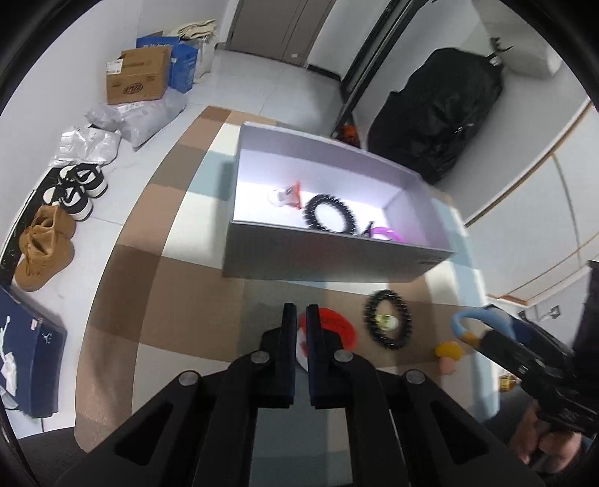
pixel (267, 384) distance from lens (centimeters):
6.8
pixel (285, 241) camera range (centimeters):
12.2
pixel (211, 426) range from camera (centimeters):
4.5
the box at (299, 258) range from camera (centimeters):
14.0
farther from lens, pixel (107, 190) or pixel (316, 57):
pixel (316, 57)
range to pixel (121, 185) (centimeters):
57.9
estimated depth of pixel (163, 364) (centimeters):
11.0
